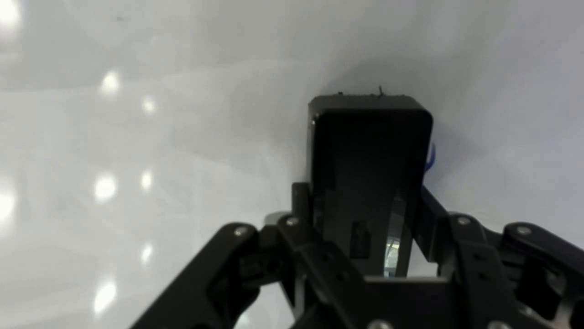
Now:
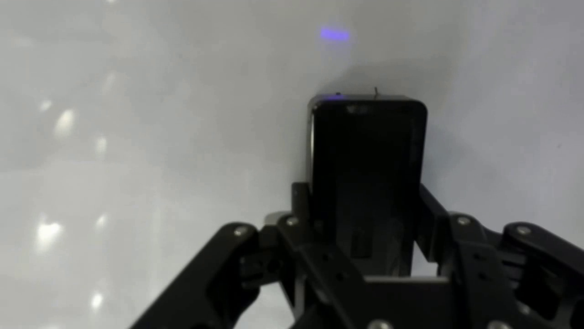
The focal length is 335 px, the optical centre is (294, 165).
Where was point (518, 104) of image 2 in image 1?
out of view
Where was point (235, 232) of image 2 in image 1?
on the gripper
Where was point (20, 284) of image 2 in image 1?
[206, 178]
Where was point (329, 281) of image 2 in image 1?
on the gripper
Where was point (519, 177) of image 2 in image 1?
out of view
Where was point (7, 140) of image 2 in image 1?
[211, 38]
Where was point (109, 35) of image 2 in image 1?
out of view
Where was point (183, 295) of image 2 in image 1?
on the gripper
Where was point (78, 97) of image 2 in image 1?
out of view
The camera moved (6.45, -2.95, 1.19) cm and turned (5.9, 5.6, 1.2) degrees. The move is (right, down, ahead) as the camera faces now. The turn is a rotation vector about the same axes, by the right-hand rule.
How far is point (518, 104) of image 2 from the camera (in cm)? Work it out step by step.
Same point in image 1: out of view, so can't triangulate
Estimated depth ≈ 17.1 cm
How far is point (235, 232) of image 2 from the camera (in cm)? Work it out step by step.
Same point in image 1: it moves with the camera, so can't triangulate
Estimated depth ≈ 11.4 cm
